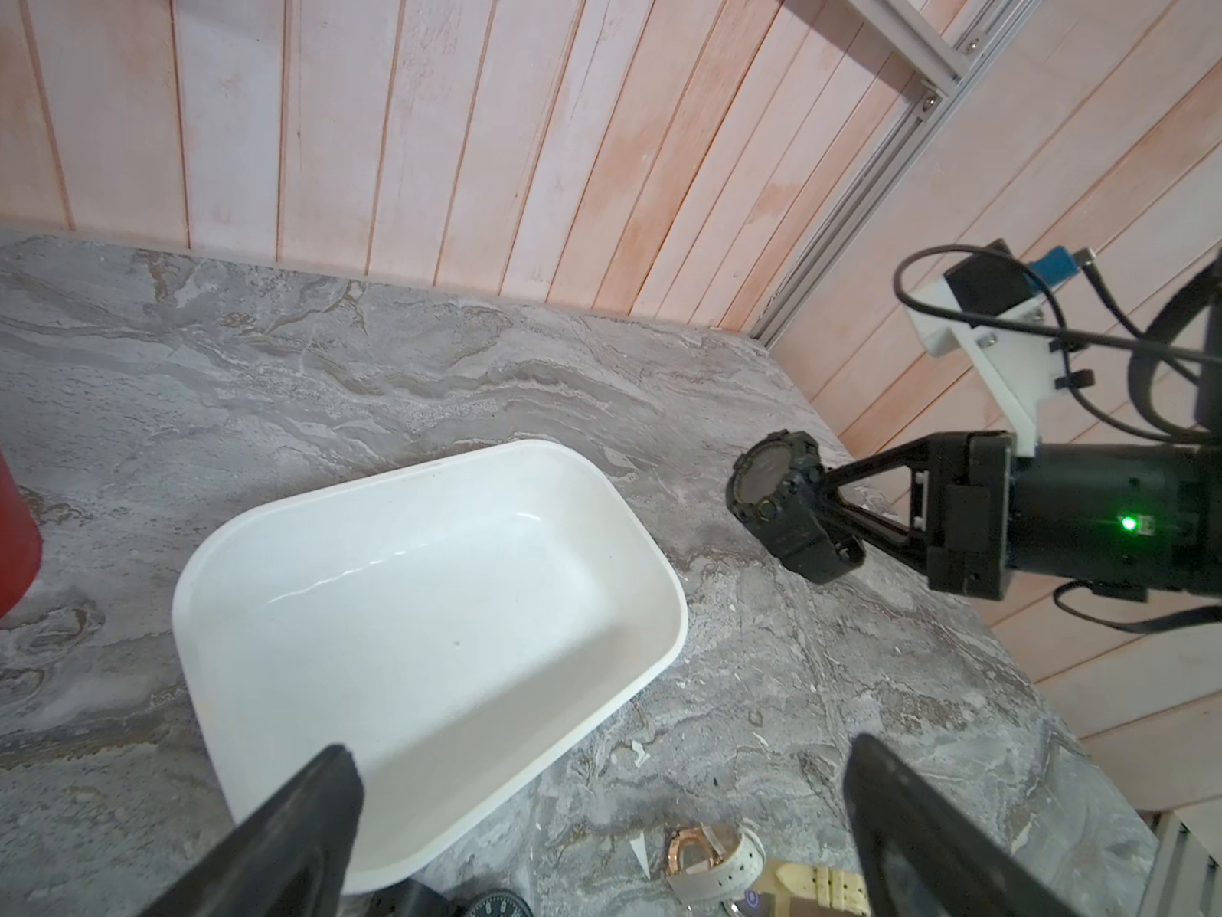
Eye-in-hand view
> Tell me the width of the box in the real world. No need to be exact.
approx. 0.17 meters
> Is the box nearer to the camera than the watch, or the other way round?
the watch
> Along whichever side is longest, how long is the box? No need to be exact.
approx. 0.23 meters
